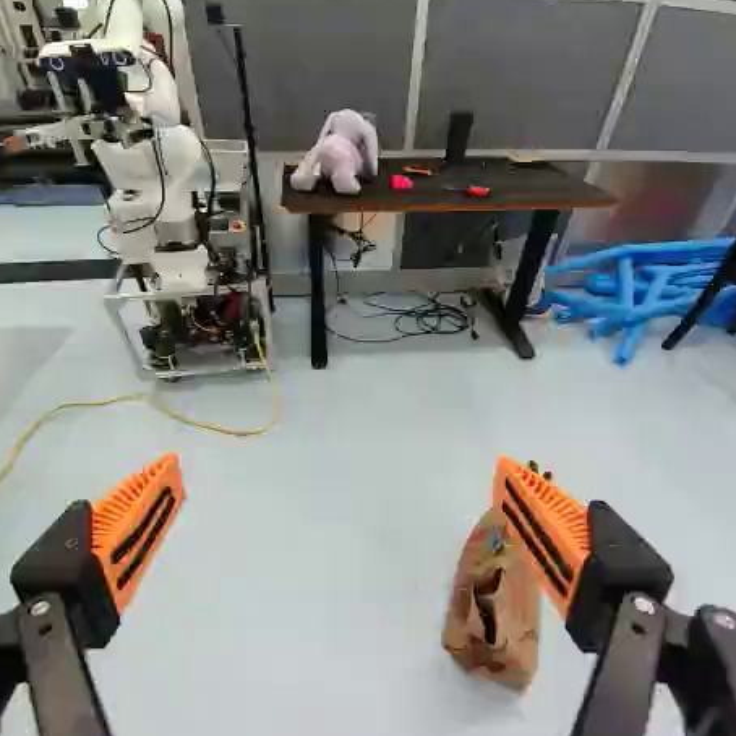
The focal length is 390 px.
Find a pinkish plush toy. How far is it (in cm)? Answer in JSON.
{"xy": [342, 153], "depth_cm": 120.2}
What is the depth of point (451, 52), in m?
1.43
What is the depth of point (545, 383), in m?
1.53
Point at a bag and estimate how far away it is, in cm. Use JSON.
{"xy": [496, 613], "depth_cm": 63.2}
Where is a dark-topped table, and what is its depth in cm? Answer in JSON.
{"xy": [521, 184], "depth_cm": 133.5}
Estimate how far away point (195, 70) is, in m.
1.42
